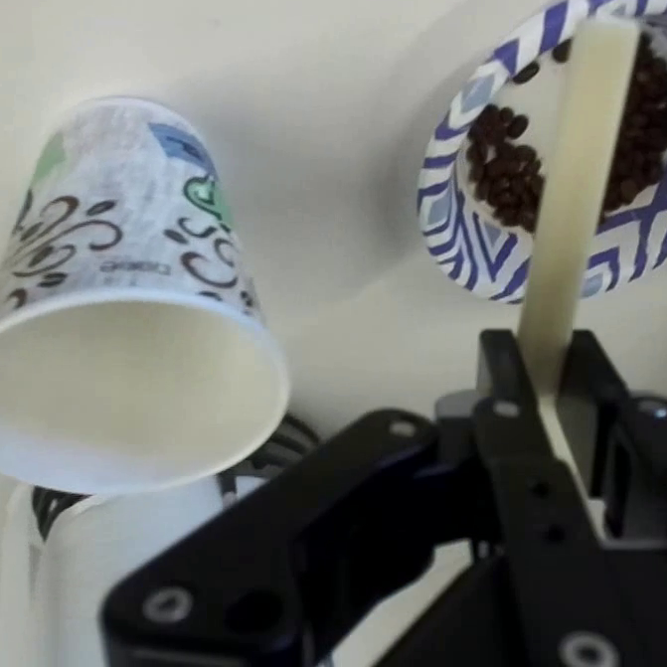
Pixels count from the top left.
What's the actual width across the cup @ <116, 392>? Probably around 83 millimeters.
How far off is the cup @ <116, 392> from whoever took this picture? Roughly 238 millimeters from the viewpoint.
